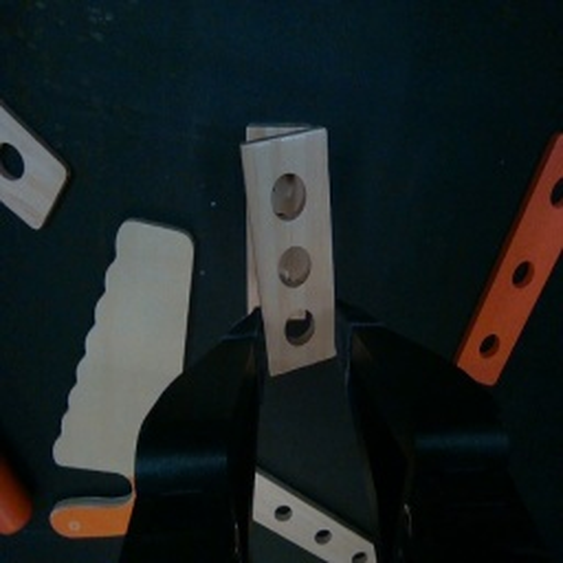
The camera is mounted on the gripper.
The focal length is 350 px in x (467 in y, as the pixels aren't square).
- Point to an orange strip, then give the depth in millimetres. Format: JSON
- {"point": [522, 256], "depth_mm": 187}
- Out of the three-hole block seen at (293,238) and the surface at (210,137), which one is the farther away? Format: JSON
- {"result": "surface at (210,137)"}
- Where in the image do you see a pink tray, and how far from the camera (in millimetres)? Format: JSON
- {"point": null, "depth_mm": null}
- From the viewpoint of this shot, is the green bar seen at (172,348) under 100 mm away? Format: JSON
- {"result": null}
